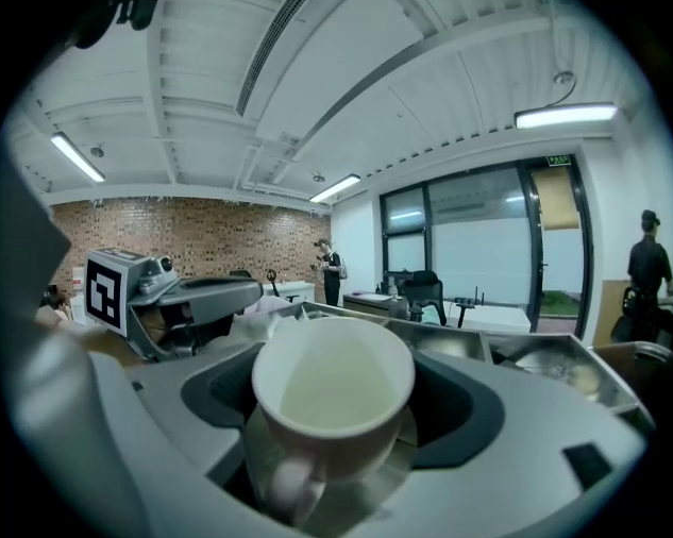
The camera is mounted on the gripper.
When you look at this photo, can you tell me which of the two, the spot at pixel (201, 206) or the spot at pixel (287, 129), is positioned farther away from the camera that took it?
the spot at pixel (201, 206)
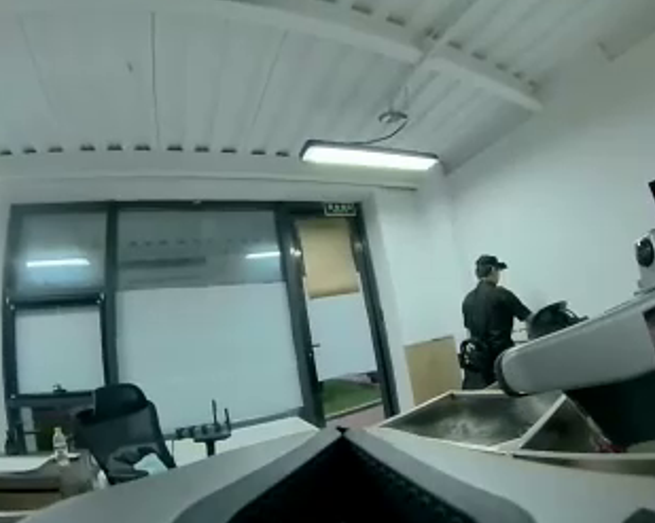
When you look at this photo, can you tell me which of the two, the spot at pixel (249, 341) or the spot at pixel (221, 51), is positioned farther away from the camera that took it?
the spot at pixel (249, 341)
